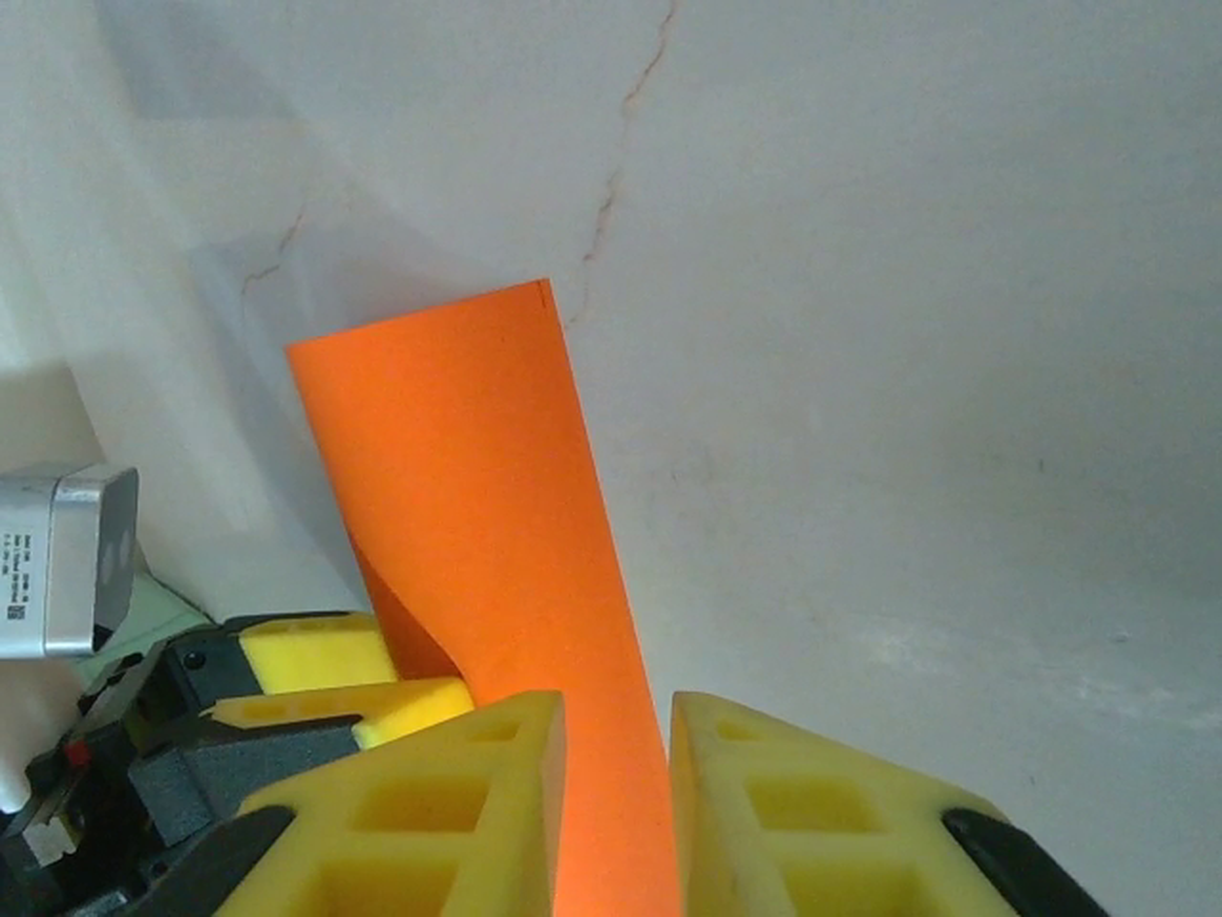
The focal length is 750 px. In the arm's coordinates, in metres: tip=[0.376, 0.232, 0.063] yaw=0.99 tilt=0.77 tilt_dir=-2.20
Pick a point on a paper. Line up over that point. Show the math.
Paper: at (480, 497)
Spot straight below the gripper: (820, 572)
Error right in the picture ≈ -0.087 m
Error up in the picture ≈ -0.017 m (measured parallel to the ground, though from here the point appears above the landing spot)
Picture right, in the arm's axes = (cos(yaw), sin(yaw)) = (cos(0.99), sin(0.99)) = (0.549, 0.836)
Picture up, in the arm's axes = (-sin(yaw), cos(yaw)) = (-0.836, 0.549)
Move = error right × picture right + error up × picture up = -0.087 × (0.549, 0.836) + (-0.017) × (-0.836, 0.549) = (-0.034, -0.082) m
Goal = tip + move = (0.376, 0.232) + (-0.034, -0.082) = (0.342, 0.150) m
Distance to move = √((-0.034)² + (-0.082)²) = 0.089 m
Lined up before the move (within 0.02 m)? 0.089 ≥ 0.02, so no
